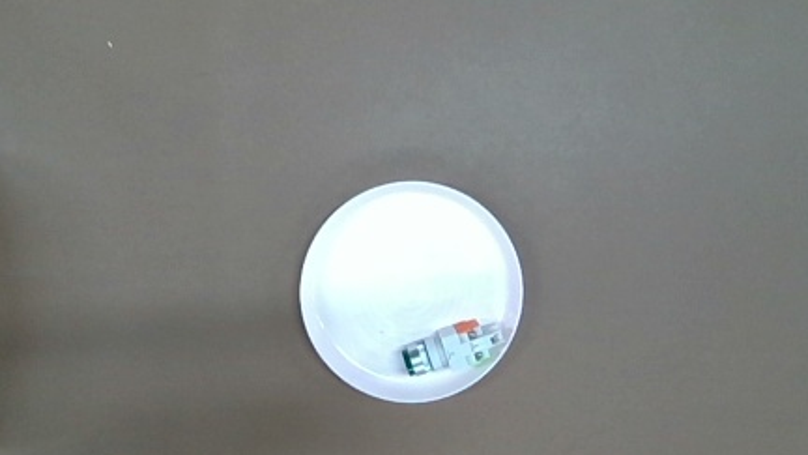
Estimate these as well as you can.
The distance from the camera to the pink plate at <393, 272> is sixty-one centimetres.
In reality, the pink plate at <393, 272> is nineteen centimetres wide.
